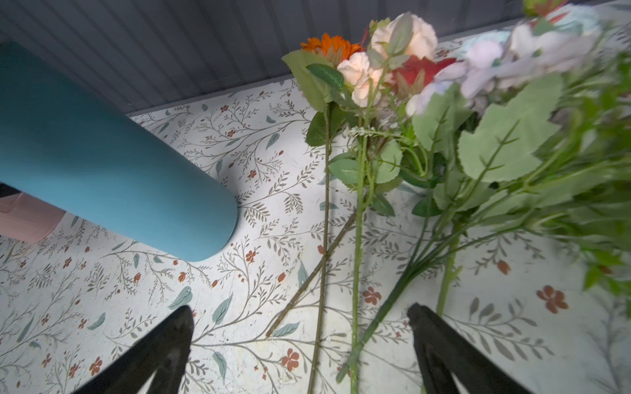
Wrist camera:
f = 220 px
Operator: After a vertical cut through the gripper's center, which piece, right or left, should I keep to get rid of the leaf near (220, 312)?
Robot: Right
Operator: Suppose the orange bloom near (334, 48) stays put and the leaf is blown away from it. Would the leaf drift to the right in the photo?
Robot: No
Operator: Would moving the gripper right in the camera's view bring it closer to the orange bloom?
Robot: Yes
